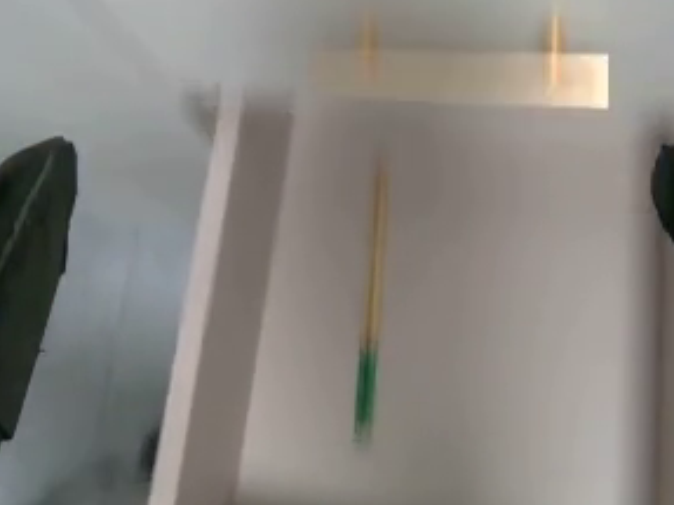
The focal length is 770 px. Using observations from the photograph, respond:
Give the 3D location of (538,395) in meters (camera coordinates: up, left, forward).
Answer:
(-0.111, -0.159, 0.619)

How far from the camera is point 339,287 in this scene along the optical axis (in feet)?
2.196

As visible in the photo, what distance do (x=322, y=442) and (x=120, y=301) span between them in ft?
1.722

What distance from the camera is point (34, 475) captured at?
3.501ft

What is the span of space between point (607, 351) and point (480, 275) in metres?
0.113

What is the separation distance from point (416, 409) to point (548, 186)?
212mm

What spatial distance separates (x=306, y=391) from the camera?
0.663 meters

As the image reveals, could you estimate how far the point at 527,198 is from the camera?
0.637 m

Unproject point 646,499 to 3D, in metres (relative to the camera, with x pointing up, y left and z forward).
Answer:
(-0.184, -0.233, 0.600)

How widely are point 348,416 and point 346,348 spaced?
5.6 centimetres

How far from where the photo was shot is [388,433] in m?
0.644

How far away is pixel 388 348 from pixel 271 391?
10.7cm

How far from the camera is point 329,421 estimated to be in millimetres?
655

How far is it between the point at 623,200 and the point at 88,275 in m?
0.769

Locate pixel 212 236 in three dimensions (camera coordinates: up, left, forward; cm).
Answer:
(1.3, 9.0, 55.6)

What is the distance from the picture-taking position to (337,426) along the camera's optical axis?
654mm

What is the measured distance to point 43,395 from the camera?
1.089m

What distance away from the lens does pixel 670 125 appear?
1.534 ft
